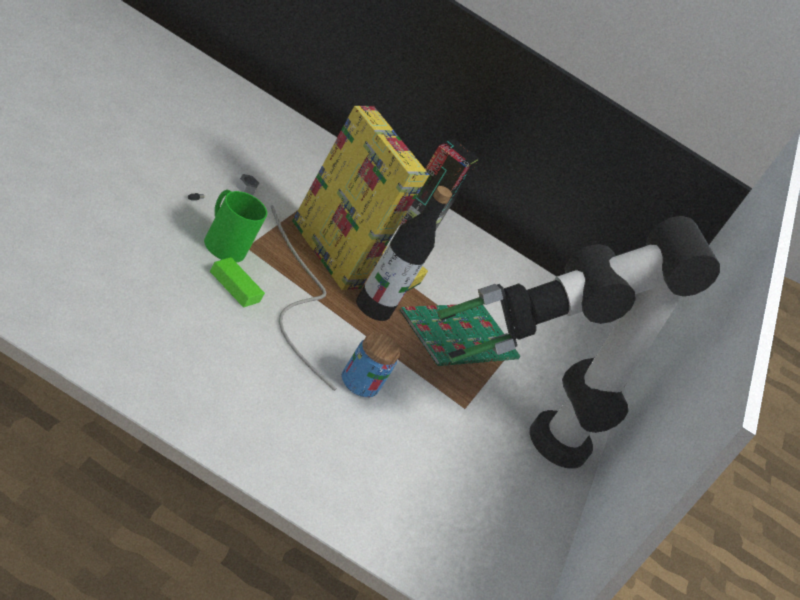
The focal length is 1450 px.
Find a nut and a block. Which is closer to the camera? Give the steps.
Nut: pixel (247, 184), depth ≈ 290.3 cm
Block: pixel (237, 282), depth ≈ 263.7 cm
Comparison: 263.7 < 290.3
Closer: block
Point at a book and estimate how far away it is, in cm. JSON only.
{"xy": [455, 333], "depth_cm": 287.2}
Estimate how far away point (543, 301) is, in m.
2.475
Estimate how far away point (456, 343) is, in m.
2.848
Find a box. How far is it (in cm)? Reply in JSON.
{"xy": [359, 197], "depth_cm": 276.2}
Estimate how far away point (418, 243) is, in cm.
269.2
